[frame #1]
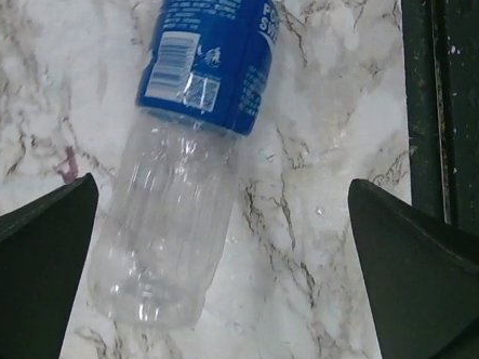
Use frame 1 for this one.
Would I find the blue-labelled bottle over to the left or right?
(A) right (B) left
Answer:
B
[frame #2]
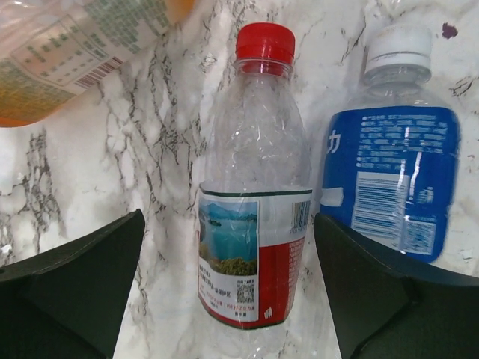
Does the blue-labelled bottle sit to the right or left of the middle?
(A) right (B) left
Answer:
A
